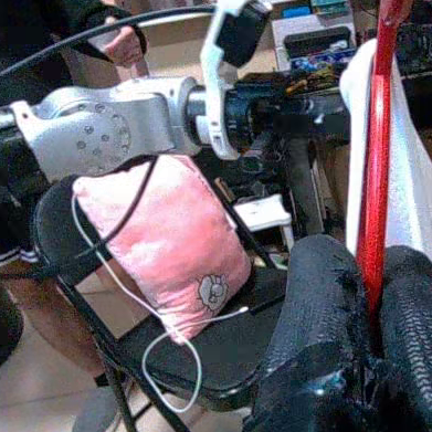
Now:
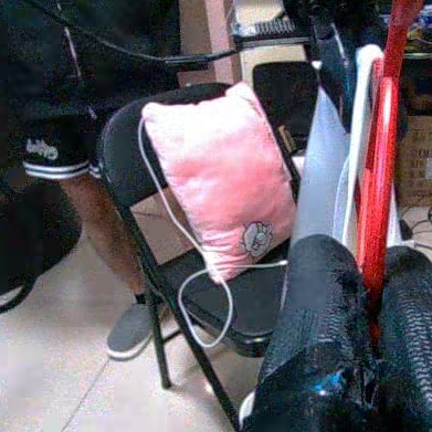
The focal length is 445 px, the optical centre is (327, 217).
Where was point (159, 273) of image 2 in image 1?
[118, 347]
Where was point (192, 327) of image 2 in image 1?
[162, 395]
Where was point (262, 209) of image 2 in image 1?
[213, 261]
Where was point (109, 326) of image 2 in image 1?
[72, 418]
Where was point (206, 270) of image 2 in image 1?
[166, 333]
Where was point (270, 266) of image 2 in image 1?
[230, 316]
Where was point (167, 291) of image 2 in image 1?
[129, 363]
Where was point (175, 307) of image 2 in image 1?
[140, 378]
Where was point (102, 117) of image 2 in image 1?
[27, 204]
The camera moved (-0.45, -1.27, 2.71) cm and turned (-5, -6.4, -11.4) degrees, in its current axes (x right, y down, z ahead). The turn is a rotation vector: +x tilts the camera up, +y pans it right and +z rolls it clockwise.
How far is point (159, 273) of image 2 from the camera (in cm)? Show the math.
In image 1: (118, 347)
Lens distortion: small
With the camera's turn undone = (118, 347) rotated by (5, 6.4, 11.4) degrees = (162, 265)
Parallax in y = 265 − 273 = -8 px, too small to triangulate
Depth by eye ≈ 86.2 cm
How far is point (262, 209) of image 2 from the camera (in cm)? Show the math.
In image 1: (213, 261)
Lens distortion: small
With the camera's turn undone = (213, 261) rotated by (5, 6.4, 11.4) degrees = (262, 204)
Parallax in y = 204 − 209 = -5 px, too small to triangulate
Depth by eye ≈ 93.3 cm
